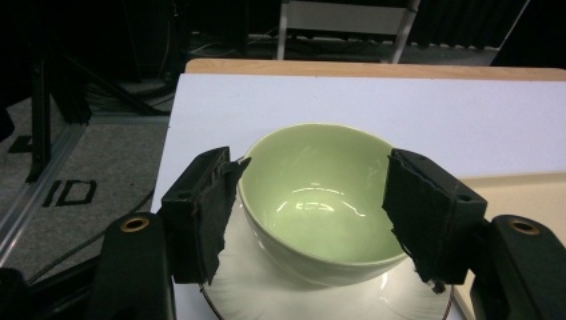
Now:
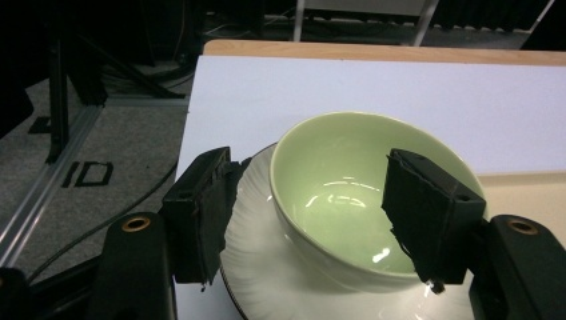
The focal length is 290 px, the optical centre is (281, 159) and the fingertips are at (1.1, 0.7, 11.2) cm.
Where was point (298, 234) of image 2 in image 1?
[268, 237]
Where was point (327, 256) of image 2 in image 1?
[298, 255]
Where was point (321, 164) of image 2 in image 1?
[289, 172]
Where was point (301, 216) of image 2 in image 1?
[271, 221]
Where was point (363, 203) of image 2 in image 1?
[331, 207]
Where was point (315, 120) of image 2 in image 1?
[284, 130]
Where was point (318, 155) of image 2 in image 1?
[286, 163]
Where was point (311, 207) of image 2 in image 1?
[281, 212]
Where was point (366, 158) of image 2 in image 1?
[332, 165]
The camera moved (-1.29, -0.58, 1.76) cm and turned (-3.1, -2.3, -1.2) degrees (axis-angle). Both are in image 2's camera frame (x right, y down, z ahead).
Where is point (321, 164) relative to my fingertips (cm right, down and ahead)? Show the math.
Match in image 1: (289, 172)
Lens distortion: small
Corrected for the turn = (289, 172) rotated by (3.1, 2.3, 1.2) degrees = (301, 157)
Shift in x = 301 - 321 = -20 px
Pixels from centre = 301 - 281 = 20 px
Depth = (focal length * move right - pixels from centre * move ahead) / shift = (290 * (-1.29) - 20 * 1.76) / (-20) = (-374.1 - 35.2) / (-20) = -409.3 / (-20) = 20.5 cm
Right of the camera = (x - centre x) * depth / focal length = (321 - 281) * 20.5 / 290 = 2.8 cm
Down from the camera = (y - centre y) * depth / focal length = (164 - 159) * 20.5 / 290 = 0.4 cm
Offset = (right, down, depth) - fingertips = (2.8, 0.4, 20.5) - (1.1, 0.7, 11.2) = (1.7, -0.3, 9.3) cm
Between the fingers? no
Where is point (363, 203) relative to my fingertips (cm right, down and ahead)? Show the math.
Match in image 1: (331, 207)
Lens distortion: small
Corrected for the turn = (331, 207) rotated by (3.1, 2.3, 1.2) degrees = (342, 192)
Shift in x = 342 - 363 = -21 px
Pixels from centre = 342 - 281 = 61 px
Depth = (focal length * move right - pixels from centre * move ahead) / shift = (290 * (-1.29) - 61 * 1.76) / (-21) = (-374.1 - 107.36) / (-21) = -481.46 / (-21) = 22.9 cm
Right of the camera = (x - centre x) * depth / focal length = (363 - 281) * 22.9 / 290 = 6.5 cm
Down from the camera = (y - centre y) * depth / focal length = (203 - 159) * 22.9 / 290 = 3.5 cm
Offset = (right, down, depth) - fingertips = (6.5, 3.5, 22.9) - (1.1, 0.7, 11.2) = (5.4, 2.8, 11.7) cm
Between the fingers? no
